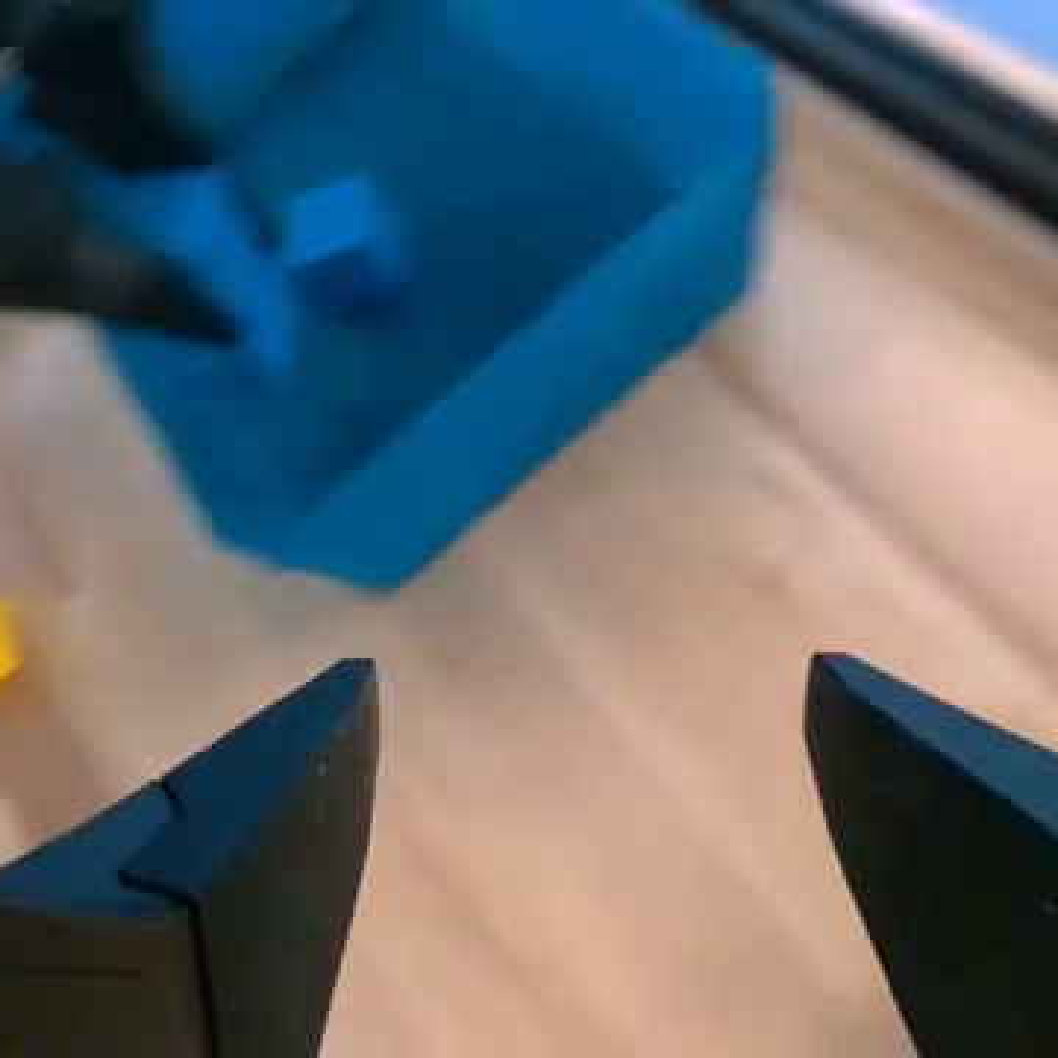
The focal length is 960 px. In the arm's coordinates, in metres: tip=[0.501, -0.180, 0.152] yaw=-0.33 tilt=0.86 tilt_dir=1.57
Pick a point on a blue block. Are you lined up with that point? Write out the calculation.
Blue block: pixel (339, 224)
Where the gripper would land, going straight down: (770, 851)
Gap right in the image ≈ -0.113 m
Gap up in the image ≈ 0.199 m
Image right, in the arm's axes = (cos(yaw), sin(yaw)) = (cos(-0.33), sin(-0.33)) = (0.946, -0.324)
Image up, in the arm's axes = (-sin(yaw), cos(yaw)) = (0.324, 0.946)
Move = gap right * image right + gap up * image up = -0.113 * (0.946, -0.324) + 0.199 * (0.324, 0.946) = (-0.042, 0.225) m
Goal = tip + move = (0.501, -0.180) + (-0.042, 0.225) = (0.459, 0.045) m
Distance to move = sqrt((-0.042)^2 + 0.225^2) = 0.229 m
Lined up (within 0.02 m)? 0.229 >= 0.02, so no
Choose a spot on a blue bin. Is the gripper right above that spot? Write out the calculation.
Blue bin: pixel (548, 121)
Where the gripper would land, going straight down: (770, 851)
Gap right in the image ≈ -0.048 m
Gap up in the image ≈ 0.251 m
Image right, in the arm's axes = (cos(yaw), sin(yaw)) = (cos(-0.33), sin(-0.33)) = (0.946, -0.324)
Image up, in the arm's axes = (-sin(yaw), cos(yaw)) = (0.324, 0.946)
Move = gap right * image right + gap up * image up = -0.048 * (0.946, -0.324) + 0.251 * (0.324, 0.946) = (0.036, 0.253) m
Goal = tip + move = (0.501, -0.180) + (0.036, 0.253) = (0.537, 0.073) m
Distance to move = sqrt(0.036^2 + 0.253^2) = 0.256 m
Lined up (within 0.02 m)? 0.256 >= 0.02, so no
